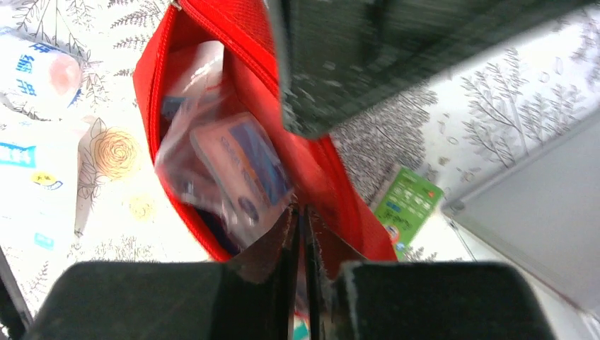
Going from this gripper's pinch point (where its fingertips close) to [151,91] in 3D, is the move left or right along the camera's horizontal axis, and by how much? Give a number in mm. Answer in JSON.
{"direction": "left", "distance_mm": 57}

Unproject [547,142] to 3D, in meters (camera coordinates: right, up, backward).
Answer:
(0.175, 0.022, -0.217)

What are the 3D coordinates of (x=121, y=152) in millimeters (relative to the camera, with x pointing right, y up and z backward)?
(-131, 15, -219)

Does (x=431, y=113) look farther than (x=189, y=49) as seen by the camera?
Yes

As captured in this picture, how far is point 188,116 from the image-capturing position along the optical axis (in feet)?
0.387

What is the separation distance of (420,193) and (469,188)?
4.8 centimetres

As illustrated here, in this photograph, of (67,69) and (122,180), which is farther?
(122,180)

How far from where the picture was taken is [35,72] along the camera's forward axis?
0.179 metres

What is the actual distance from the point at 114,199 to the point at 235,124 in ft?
0.522

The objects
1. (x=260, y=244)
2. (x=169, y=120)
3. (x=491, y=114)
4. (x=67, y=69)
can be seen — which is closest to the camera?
(x=260, y=244)

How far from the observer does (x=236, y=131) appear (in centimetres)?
12.1

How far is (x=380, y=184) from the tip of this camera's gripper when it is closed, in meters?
0.094

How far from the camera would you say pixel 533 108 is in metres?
0.213

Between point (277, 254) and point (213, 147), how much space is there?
0.052m

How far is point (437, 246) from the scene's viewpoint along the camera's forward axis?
232mm

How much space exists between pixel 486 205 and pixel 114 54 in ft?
0.884

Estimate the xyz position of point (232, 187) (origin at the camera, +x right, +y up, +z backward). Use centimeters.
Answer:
(-2.7, -0.5, -11.7)

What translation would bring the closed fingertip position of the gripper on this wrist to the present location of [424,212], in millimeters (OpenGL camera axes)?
(84, -8, -58)

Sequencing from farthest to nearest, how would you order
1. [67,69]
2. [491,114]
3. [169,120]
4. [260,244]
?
[491,114] > [67,69] > [169,120] > [260,244]

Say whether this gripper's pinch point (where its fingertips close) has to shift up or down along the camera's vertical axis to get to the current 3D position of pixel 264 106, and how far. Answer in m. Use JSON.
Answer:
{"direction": "up", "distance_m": 0.045}

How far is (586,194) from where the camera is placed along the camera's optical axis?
6.17 inches

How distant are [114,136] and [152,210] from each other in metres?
0.060

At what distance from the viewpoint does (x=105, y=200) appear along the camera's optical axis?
22.7 cm

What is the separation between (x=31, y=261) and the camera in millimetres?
236

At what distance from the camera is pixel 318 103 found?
0.275 ft

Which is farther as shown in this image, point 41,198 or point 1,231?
point 1,231

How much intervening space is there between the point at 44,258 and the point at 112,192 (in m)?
0.080
